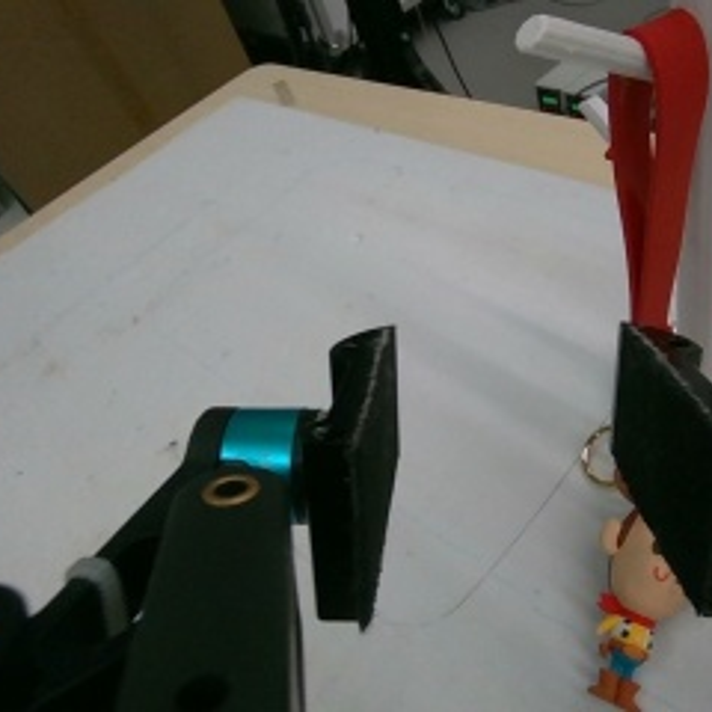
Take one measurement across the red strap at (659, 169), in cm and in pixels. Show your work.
True size ~ 1.9 cm
Edge pixels: (615, 169), (692, 169)
Size in the image = 692 - 615 = 77 px
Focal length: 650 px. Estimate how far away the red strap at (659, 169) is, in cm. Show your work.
Distance = focal length * true size / size in the image = 650 * 1.9 / 77 = 16.0 cm
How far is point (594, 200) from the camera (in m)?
0.343
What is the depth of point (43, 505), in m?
0.304
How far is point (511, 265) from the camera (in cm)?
32.6
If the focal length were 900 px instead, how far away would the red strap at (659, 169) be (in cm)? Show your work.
Distance = focal length * true size / size in the image = 900 * 1.9 / 77 = 22.2 cm
